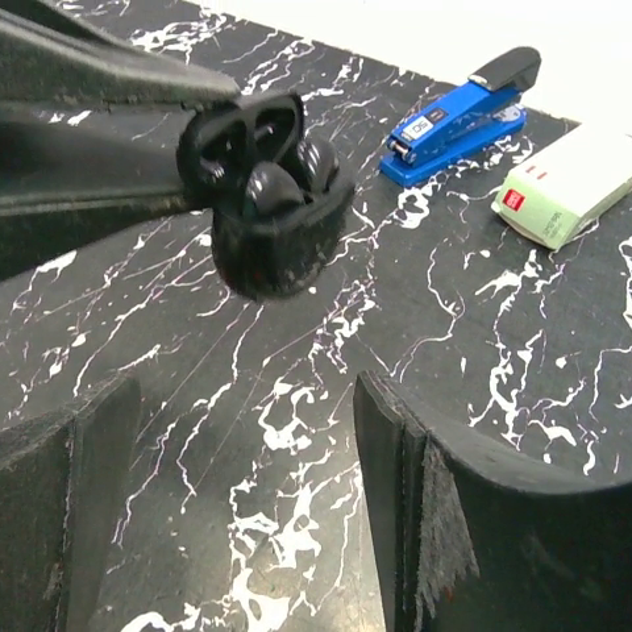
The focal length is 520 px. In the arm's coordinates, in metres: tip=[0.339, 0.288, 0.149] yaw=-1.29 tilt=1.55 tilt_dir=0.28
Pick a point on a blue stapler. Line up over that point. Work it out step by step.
Blue stapler: pixel (479, 112)
Spot straight below the gripper: (246, 379)
Error right in the image ≈ 0.171 m
Error up in the image ≈ 0.290 m
Image right, in the arm's axes = (cos(yaw), sin(yaw)) = (cos(-1.29), sin(-1.29)) = (0.277, -0.961)
Image up, in the arm's axes = (-sin(yaw), cos(yaw)) = (0.961, 0.277)
Move = error right × image right + error up × image up = 0.171 × (0.277, -0.961) + 0.290 × (0.961, 0.277) = (0.326, -0.084) m
Goal = tip + move = (0.339, 0.288) + (0.326, -0.084) = (0.665, 0.204) m
Distance to move = √(0.326² + (-0.084)²) = 0.337 m
Already lined up (within 0.02 m)? 0.337 ≥ 0.02, so no
